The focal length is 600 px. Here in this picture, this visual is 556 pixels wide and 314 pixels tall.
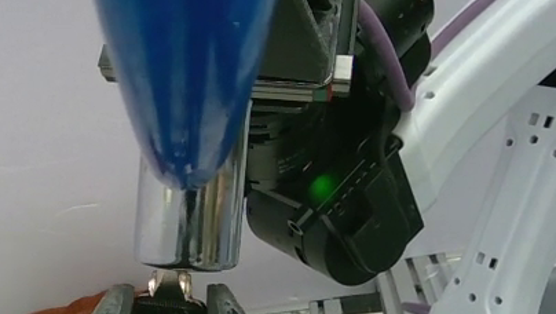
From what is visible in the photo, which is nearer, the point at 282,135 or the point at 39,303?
the point at 282,135

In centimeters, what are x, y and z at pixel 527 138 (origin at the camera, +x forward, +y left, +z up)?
(45.0, -17.1, 1.1)

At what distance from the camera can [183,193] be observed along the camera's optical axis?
0.13 meters

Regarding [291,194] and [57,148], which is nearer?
[291,194]

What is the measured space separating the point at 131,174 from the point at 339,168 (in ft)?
1.65

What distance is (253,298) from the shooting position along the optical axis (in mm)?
831

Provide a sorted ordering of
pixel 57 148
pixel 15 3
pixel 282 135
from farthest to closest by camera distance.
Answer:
1. pixel 57 148
2. pixel 15 3
3. pixel 282 135

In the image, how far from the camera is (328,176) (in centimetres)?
30.0

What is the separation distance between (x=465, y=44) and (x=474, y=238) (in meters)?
0.17

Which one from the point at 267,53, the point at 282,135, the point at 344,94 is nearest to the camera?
the point at 267,53

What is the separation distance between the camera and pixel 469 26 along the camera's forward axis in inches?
14.71

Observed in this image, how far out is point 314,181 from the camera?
0.30 metres

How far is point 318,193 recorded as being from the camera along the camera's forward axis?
0.30 meters

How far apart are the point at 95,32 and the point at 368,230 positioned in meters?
0.49

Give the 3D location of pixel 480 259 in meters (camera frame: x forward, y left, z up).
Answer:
(0.464, -0.148, -0.077)

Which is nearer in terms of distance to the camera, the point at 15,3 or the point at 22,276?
the point at 15,3

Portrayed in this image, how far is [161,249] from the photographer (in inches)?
5.00

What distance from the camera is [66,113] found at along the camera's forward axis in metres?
0.71

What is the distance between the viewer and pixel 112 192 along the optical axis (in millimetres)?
760

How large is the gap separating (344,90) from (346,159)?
11.6 centimetres

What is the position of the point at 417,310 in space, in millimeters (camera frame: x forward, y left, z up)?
(714, -160, -180)

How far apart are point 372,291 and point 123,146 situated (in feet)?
1.24

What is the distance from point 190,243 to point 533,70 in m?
0.30
